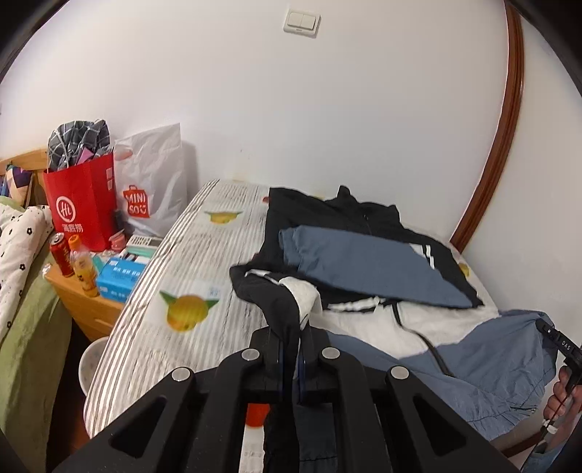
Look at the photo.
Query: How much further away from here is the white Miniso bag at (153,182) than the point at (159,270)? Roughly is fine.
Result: 19 centimetres.
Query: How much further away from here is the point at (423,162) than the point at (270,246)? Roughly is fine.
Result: 24 centimetres.
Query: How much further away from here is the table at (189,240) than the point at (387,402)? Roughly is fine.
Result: 32 centimetres.
